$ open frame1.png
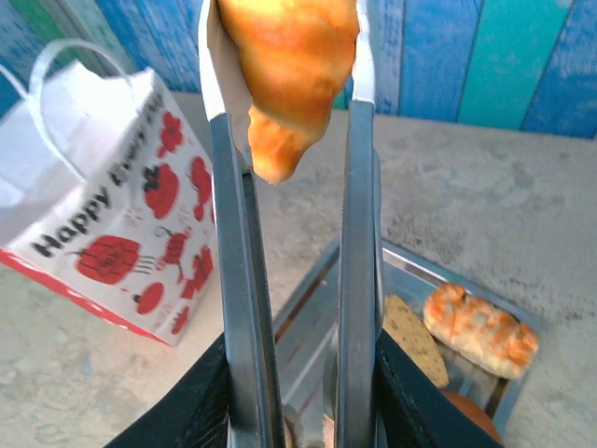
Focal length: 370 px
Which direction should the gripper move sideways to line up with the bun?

Right

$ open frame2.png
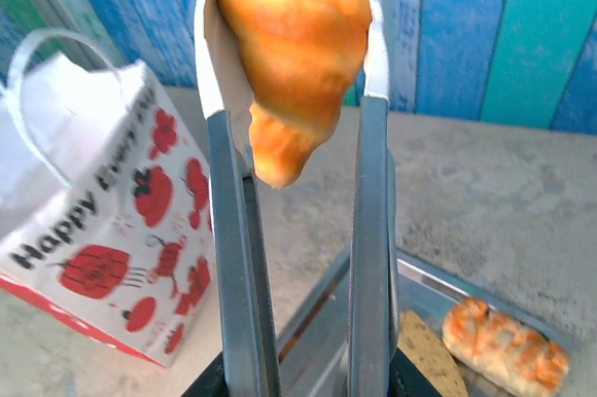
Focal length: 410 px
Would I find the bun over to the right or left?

Right

